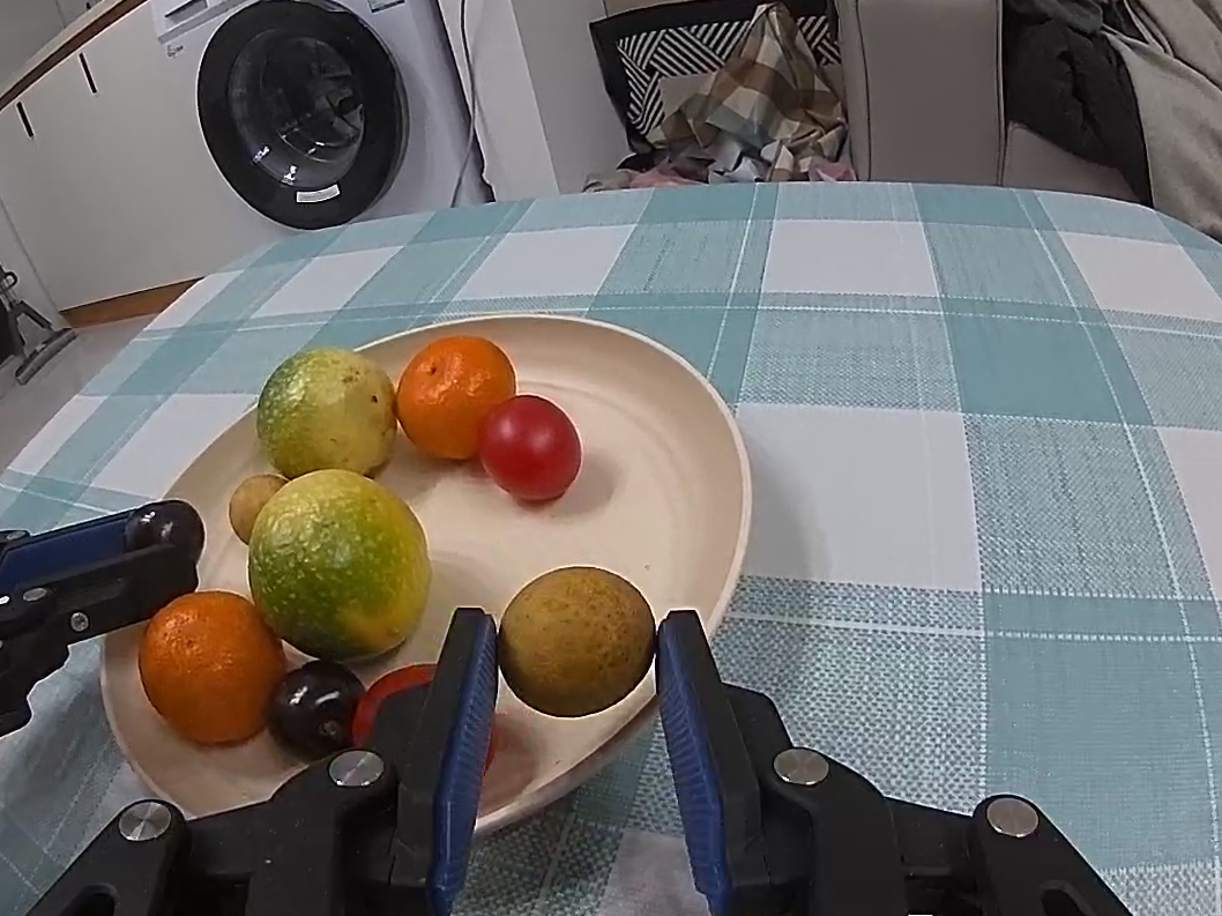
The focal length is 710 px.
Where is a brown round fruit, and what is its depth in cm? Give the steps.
Location: (575, 630)
Endpoints: (576, 567), (576, 716)
Apparent size = 716 - 567 = 149 px
Real size ≈ 2.6 cm
Depth = focal length × real size / apparent size = 710 × 2.6 / 149 = 12.4 cm
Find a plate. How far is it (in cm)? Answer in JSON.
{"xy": [658, 504], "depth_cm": 20.1}
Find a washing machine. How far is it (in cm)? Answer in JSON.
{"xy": [306, 30], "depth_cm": 98.7}
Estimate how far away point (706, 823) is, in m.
0.076
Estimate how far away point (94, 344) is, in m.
1.815
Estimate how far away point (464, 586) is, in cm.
19.6
